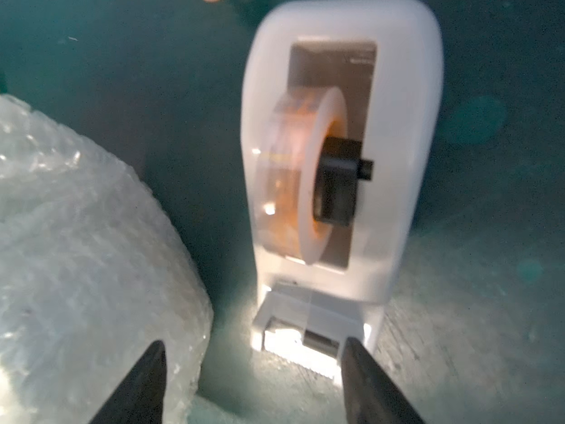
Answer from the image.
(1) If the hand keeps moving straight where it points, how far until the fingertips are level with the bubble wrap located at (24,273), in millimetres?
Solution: 19
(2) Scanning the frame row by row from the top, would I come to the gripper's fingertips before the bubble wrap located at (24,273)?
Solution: no
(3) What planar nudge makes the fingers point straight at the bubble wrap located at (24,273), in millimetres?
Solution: left 76, then up 19
